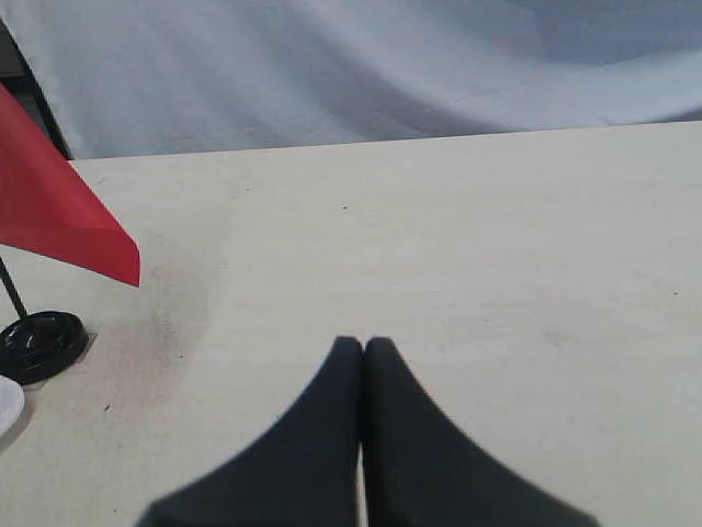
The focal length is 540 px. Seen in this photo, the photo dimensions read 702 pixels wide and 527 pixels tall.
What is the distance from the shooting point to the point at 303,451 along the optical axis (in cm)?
7.1

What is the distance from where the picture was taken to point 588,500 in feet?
0.899

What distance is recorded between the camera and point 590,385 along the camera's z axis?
1.092 ft

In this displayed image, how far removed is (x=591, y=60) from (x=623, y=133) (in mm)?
610

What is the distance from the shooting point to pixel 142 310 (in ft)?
1.441

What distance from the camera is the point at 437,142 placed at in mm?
658

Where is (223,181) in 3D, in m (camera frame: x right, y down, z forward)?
(-0.146, -0.069, 0.623)

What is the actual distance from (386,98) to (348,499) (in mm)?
1205

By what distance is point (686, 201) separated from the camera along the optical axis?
1.621 feet

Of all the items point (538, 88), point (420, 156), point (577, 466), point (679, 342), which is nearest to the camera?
point (577, 466)

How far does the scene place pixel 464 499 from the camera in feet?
0.196

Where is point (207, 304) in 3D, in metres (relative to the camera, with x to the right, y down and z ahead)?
(-0.114, 0.051, 0.436)

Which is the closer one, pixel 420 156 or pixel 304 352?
pixel 304 352

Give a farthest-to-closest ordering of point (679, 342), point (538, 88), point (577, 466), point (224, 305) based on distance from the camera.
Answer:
1. point (538, 88)
2. point (224, 305)
3. point (679, 342)
4. point (577, 466)

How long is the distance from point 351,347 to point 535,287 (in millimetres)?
335

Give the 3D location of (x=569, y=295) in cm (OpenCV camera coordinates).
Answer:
(16.3, 4.0, 40.2)

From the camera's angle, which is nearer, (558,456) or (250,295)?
(558,456)

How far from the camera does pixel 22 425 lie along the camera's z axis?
0.351 meters

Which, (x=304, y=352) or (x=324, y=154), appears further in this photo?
(x=324, y=154)

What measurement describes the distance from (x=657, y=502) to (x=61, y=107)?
4.797 feet

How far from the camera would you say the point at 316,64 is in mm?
1181

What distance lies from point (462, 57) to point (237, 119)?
0.530 m

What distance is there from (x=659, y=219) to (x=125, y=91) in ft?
3.915
